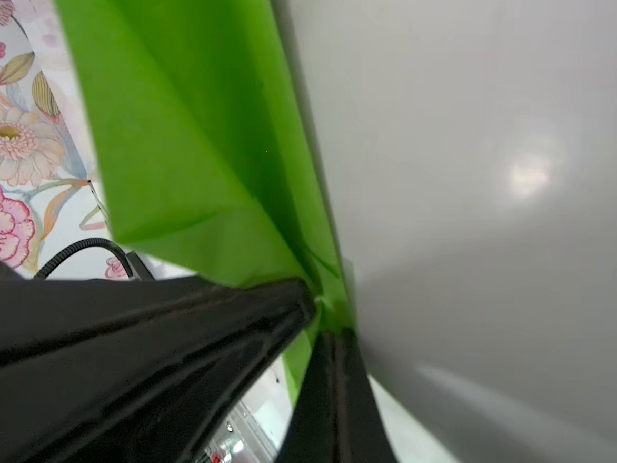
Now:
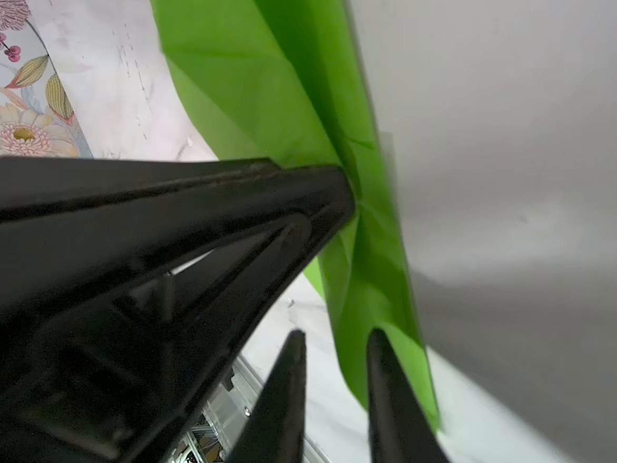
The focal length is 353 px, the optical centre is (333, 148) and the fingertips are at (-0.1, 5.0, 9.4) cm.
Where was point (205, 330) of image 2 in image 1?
[167, 436]
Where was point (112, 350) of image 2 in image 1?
out of view
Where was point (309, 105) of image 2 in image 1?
[273, 230]
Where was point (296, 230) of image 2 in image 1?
[257, 341]
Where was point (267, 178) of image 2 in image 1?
[228, 302]
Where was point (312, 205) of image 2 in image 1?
[272, 317]
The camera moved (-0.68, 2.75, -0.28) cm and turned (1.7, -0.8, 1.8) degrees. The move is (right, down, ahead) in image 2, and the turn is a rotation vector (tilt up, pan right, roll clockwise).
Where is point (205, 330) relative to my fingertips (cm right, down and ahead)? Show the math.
In image 1: (167, 436)
Lens distortion: small
Corrected for the turn = (167, 436) rotated by (-1.7, 0.8, -1.8) degrees = (178, 457)
Shift in y = 457 − 330 = 127 px
Pixels from centre = 457 − 148 = 309 px
Depth = (focal length × move down − pixels from centre × move ahead) ÷ shift = (353 × 2.75 − 309 × (-0.28)) ÷ 127 = (970.75 − (-86.52)) ÷ 127 = 1057.27 ÷ 127 = 8.3 cm
Right of the camera ≈ -3.0 cm
Down from the camera ≈ 4.0 cm
Offset = (right, down, depth) − fingertips = (-3.0, 4.0, 8.3) − (-0.1, 5.0, 9.4) = (-2.9, -1.0, -1.1) cm
Between the fingers? maybe
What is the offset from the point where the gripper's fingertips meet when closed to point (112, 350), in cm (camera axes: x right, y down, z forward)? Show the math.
In image 1: out of view, so can't triangulate
Depth by eye ≈ 7.6 cm
Right of the camera ≈ -4.7 cm
Down from the camera ≈ 4.1 cm
Offset = (right, down, depth) − fingertips = (-4.7, 4.1, 7.6) − (-0.1, 5.0, 9.4) = (-4.6, -0.9, -1.8) cm
Between the fingers? maybe
